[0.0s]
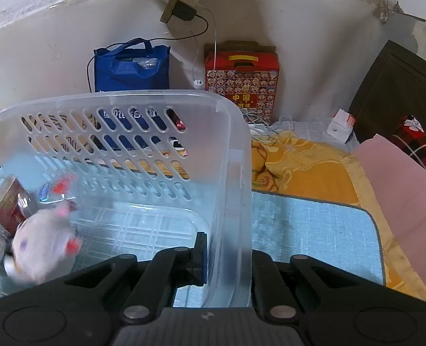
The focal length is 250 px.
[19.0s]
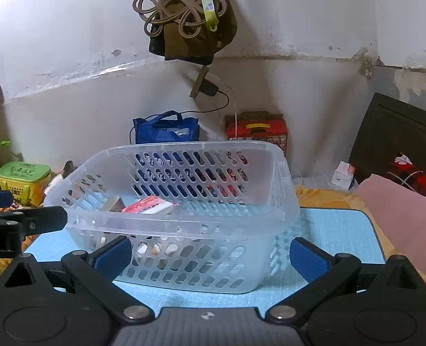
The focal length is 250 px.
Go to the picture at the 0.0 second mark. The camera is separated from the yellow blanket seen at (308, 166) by 631 mm.
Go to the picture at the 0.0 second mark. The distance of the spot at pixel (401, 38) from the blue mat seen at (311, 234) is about 989 mm.
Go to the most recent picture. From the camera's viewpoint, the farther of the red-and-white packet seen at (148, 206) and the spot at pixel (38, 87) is the spot at pixel (38, 87).
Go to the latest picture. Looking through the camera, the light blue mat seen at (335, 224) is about 365 mm away.
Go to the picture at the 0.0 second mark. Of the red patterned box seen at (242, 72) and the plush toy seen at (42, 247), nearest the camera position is the plush toy.
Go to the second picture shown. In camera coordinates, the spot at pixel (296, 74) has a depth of 971 mm.
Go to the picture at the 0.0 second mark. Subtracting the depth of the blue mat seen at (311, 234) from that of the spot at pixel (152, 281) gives -172 mm.
